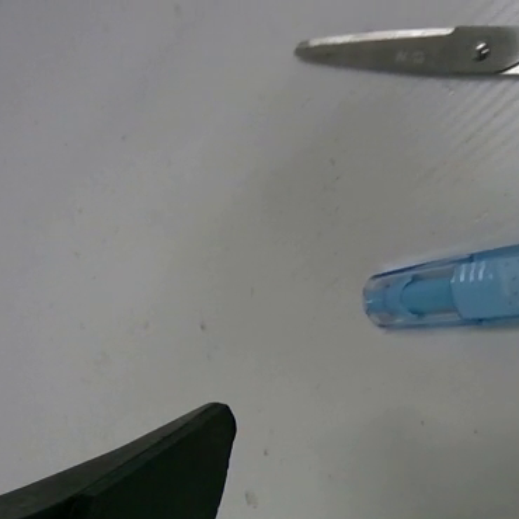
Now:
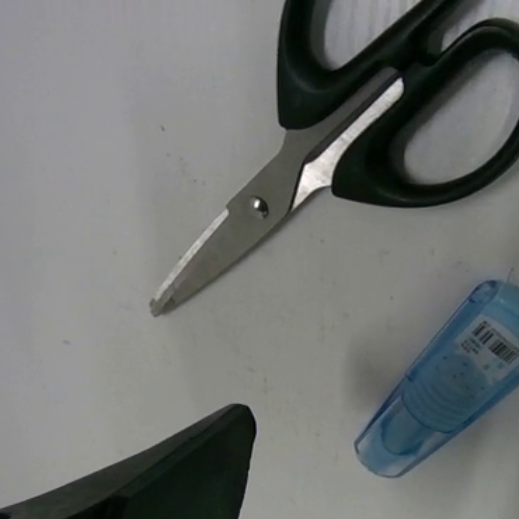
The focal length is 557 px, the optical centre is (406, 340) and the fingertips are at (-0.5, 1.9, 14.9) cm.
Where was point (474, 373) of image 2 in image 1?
out of view
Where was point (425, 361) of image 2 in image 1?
[498, 254]
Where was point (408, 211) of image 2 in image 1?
out of view
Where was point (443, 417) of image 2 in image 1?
[476, 305]
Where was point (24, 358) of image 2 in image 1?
out of view
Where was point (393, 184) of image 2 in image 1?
out of view
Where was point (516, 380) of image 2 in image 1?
out of view
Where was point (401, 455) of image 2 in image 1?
[411, 313]
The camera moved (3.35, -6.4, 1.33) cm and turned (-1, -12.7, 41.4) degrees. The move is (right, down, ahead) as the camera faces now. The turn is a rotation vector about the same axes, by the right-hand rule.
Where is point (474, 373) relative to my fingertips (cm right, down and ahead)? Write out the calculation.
Match in image 1: out of view, so can't triangulate
Depth: about 15.2 cm
Right of the camera = (x - centre x) * depth / focal length = (474 - 406) * 15.2 / 557 = 1.9 cm
Down from the camera = (y - centre y) * depth / focal length = (373 - 340) * 15.2 / 557 = 0.9 cm
Offset = (right, down, depth) - fingertips = (1.9, 0.9, 15.2) - (-0.5, 1.9, 14.9) = (2.4, -1.0, 0.3) cm
Is that point where the fingertips would close? maybe
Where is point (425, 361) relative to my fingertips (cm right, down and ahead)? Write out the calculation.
Match in image 1: (498, 254)
Lens distortion: small
With the camera's turn undone = (498, 254) rotated by (1, 12.7, -41.4) degrees = (531, 155)
Parallax in y = 155 - 361 = -206 px
Pixels from centre = 155 - 340 = -185 px
Depth = (focal length * move down - pixels from centre * move ahead) / parallax = (557 * (-6.4) - (-185) * 1.33) / (-206) = (-3564.8 - (-246.05)) / (-206) = -3318.75 / (-206) = 16.1 cm
Right of the camera = (x - centre x) * depth / focal length = (425 - 406) * 16.1 / 557 = 0.5 cm
Down from the camera = (y - centre y) * depth / focal length = (361 - 340) * 16.1 / 557 = 0.6 cm
Offset = (right, down, depth) - fingertips = (0.5, 0.6, 16.1) - (-0.5, 1.9, 14.9) = (1.0, -1.3, 1.2) cm
Is that point where the fingertips would close? no
